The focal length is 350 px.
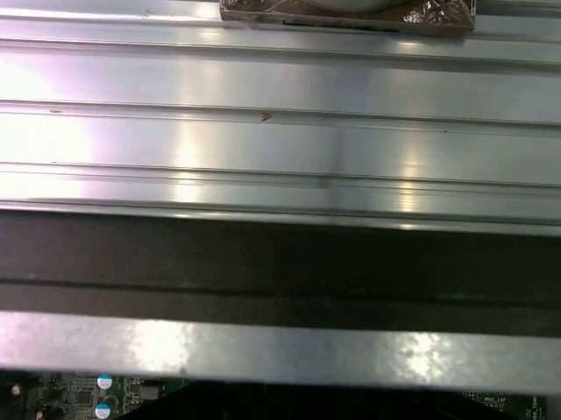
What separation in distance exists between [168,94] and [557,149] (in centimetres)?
25.4

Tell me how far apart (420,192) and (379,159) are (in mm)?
34

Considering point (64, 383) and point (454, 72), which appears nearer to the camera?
point (64, 383)

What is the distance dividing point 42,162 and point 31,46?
7.5 cm

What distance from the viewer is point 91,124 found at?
22.2 centimetres

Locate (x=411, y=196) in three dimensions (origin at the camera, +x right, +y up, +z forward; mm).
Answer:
(86, 11, 223)

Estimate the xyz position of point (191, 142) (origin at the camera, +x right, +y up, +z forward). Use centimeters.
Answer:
(-5.6, 4.6, 22.3)

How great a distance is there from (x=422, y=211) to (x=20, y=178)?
0.843ft

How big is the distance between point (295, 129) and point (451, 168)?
104 millimetres

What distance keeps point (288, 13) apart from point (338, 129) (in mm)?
78

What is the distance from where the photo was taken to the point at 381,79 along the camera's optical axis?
0.726ft

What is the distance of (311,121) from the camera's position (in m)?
0.22

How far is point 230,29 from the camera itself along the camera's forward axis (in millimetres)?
222

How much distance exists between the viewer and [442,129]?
22.4 centimetres

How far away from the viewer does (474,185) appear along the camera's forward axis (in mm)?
224

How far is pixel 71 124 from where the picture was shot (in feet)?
0.73

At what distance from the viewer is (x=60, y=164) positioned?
0.22m

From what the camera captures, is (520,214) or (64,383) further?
(520,214)

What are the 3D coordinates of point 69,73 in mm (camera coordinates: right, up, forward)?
(-134, 91, 221)

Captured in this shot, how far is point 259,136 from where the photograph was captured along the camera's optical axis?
8.80 inches
